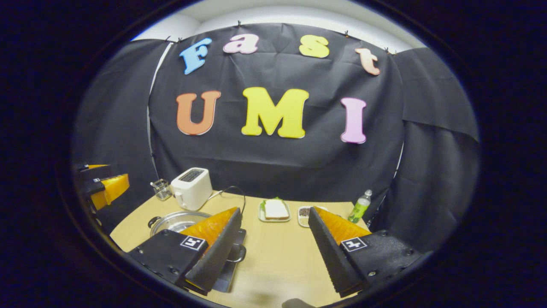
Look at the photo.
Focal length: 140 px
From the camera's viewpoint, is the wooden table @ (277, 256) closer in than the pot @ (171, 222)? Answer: No
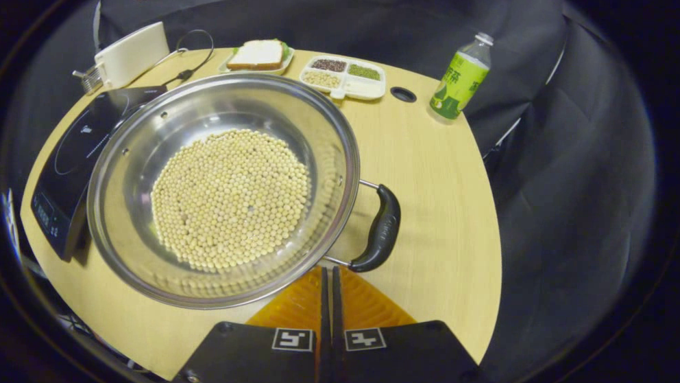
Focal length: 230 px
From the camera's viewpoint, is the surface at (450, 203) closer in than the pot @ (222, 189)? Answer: No
